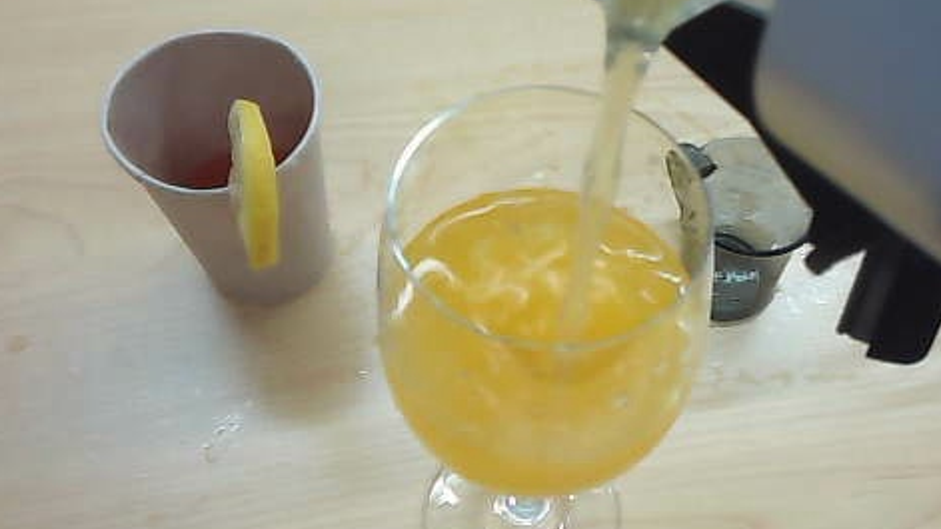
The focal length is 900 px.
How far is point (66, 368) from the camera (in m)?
0.359
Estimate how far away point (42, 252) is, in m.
0.384
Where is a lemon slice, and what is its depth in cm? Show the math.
Location: (254, 186)
Endpoints: (245, 100), (260, 269)
Size in pixels = sqrt((260 - 245)^2 + (269 - 100)^2) = 170 px
True size ≈ 5.3 cm
Distance = focal length * true size / size in pixels = 900 * 5.3 / 170 = 28.1 cm
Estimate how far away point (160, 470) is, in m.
0.342
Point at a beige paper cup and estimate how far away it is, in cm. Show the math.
Location: (166, 112)
Endpoints: (160, 45), (328, 260)
Size in pixels = sqrt((328 - 160)^2 + (260 - 45)^2) = 273 px
True size ≈ 10.2 cm
Distance = focal length * true size / size in pixels = 900 * 10.2 / 273 = 33.6 cm
